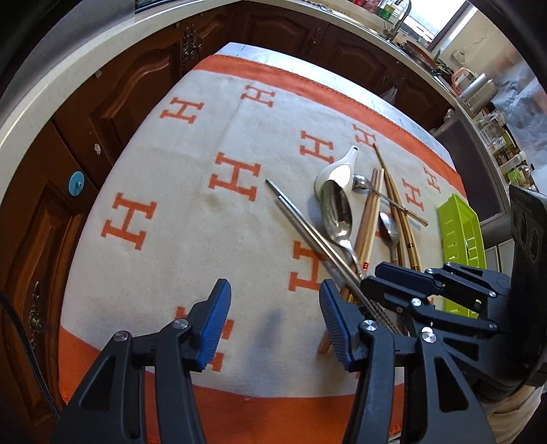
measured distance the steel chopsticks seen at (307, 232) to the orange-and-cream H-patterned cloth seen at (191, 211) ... 10.7 cm
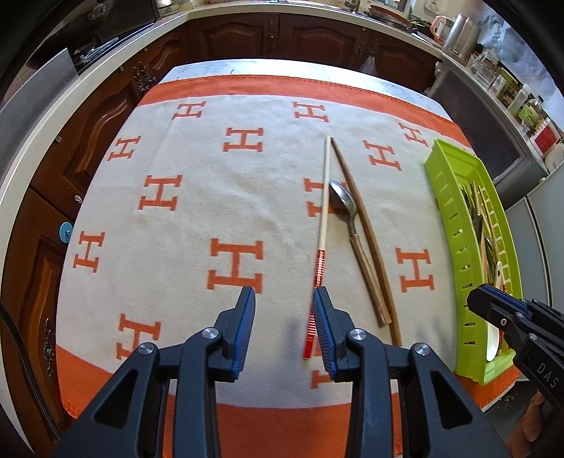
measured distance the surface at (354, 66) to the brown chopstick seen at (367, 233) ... 91.7 cm
